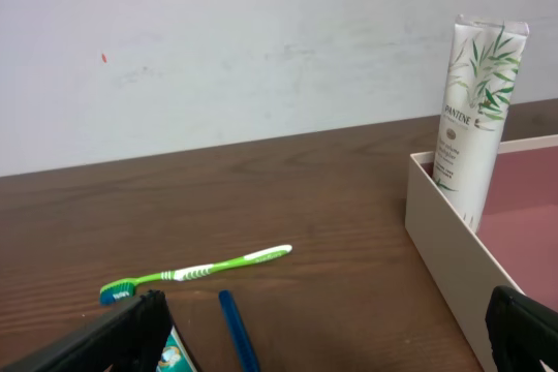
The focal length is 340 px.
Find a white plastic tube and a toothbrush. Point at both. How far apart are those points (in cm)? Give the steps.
White plastic tube: at (488, 40), depth ≈ 22.8 cm
Toothbrush: at (118, 289), depth ≈ 31.3 cm
Offset across the image ≈ 36.4 cm
Depth offset = 31.3 - 22.8 = 8.5 cm
Distance = √(offset across the image² + depth offset²) = √(36.4² + 8.5²) = 37.4 cm
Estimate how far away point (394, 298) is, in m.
0.297
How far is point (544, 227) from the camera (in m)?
0.356
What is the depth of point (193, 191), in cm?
47.6
